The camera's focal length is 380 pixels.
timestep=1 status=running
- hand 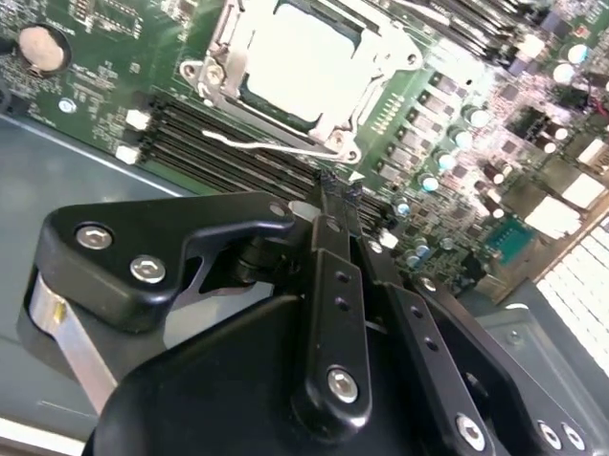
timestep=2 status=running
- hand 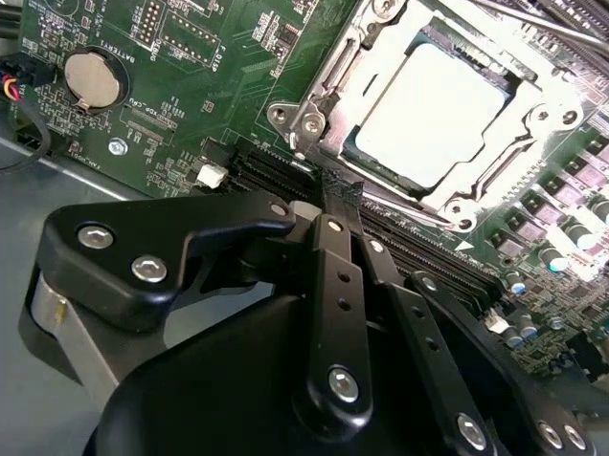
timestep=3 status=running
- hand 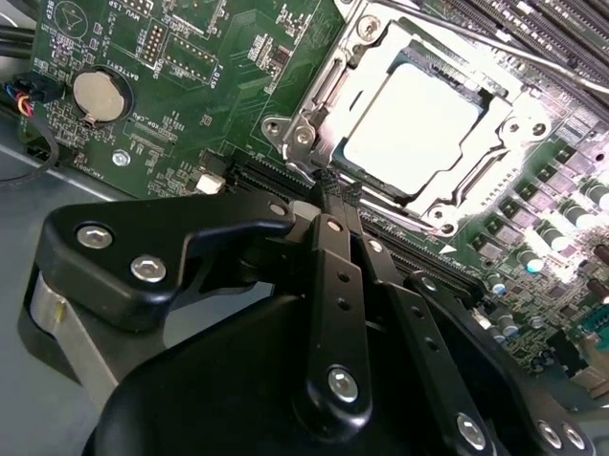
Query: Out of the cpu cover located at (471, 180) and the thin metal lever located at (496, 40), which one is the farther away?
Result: the cpu cover
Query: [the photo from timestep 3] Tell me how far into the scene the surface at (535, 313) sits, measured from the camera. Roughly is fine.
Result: around 207 millimeters
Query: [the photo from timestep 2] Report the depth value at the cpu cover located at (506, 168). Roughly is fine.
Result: around 150 millimeters
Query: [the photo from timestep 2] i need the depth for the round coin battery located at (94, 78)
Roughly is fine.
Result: around 137 millimeters
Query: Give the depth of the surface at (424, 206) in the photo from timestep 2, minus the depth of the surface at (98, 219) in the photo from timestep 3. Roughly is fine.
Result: 83 millimeters
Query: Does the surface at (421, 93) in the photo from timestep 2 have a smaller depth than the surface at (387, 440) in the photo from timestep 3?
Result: no
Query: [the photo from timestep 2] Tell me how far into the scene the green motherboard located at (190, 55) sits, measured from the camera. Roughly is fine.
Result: around 137 millimeters
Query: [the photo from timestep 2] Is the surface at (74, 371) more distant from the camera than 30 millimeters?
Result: yes
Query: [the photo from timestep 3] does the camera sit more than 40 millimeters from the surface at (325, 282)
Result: yes
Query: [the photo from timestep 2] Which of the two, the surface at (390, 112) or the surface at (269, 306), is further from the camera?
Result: the surface at (390, 112)
